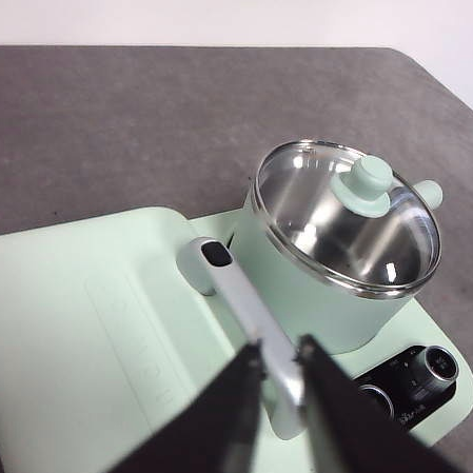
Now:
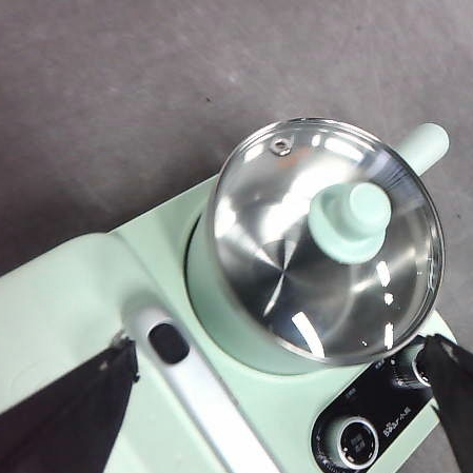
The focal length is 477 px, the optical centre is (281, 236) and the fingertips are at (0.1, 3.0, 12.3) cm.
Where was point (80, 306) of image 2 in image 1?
[145, 245]
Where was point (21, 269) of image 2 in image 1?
[104, 216]
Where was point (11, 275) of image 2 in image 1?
[94, 219]
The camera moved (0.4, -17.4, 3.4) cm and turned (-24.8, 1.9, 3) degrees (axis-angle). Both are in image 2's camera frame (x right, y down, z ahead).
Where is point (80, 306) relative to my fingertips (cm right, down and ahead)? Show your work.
Same point in image 1: (145, 245)
Lens distortion: small
With the camera's turn undone = (145, 245) rotated by (24.8, -1.9, -3) degrees = (109, 34)
Parallax in y = 34 - 306 = -272 px
Pixels from centre = 34 - 236 = -202 px
Depth = (focal length × move down - pixels from centre × move ahead) / parallax = (477 × (-17.4) - (-202) × 3.4) / (-272) = (-8299.8 - (-686.8)) / (-272) = -7613 / (-272) = 28.0 cm
Right of the camera = (x - centre x) × depth / focal length = (80 - 281) × 28.0 / 477 = -11.8 cm
Down from the camera = (y - centre y) × depth / focal length = (306 - 236) × 28.0 / 477 = 4.1 cm
Offset = (right, down, depth) - fingertips = (-11.8, 4.1, 28.0) - (0.1, 3.0, 12.3) = (-11.9, 1.1, 15.7) cm
Is that point where the fingertips would close? no
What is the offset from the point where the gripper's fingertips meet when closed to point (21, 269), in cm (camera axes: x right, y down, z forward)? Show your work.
Same point in image 1: (104, 216)
Lens distortion: small
With the camera's turn undone = (104, 216) rotated by (24.8, -1.9, -3) degrees = (56, 1)
Parallax in y = 1 - 269 = -268 px
Pixels from centre = 1 - 236 = -235 px
Depth = (focal length × move down - pixels from centre × move ahead) / parallax = (477 × (-17.4) - (-235) × 3.4) / (-268) = (-8299.8 - (-799)) / (-268) = -7500.8 / (-268) = 28.0 cm
Right of the camera ≈ -15.1 cm
Down from the camera ≈ 1.9 cm
Offset = (right, down, depth) - fingertips = (-15.1, 1.9, 28.0) - (0.1, 3.0, 12.3) = (-15.2, -1.1, 15.7) cm
Is that point where the fingertips would close? no
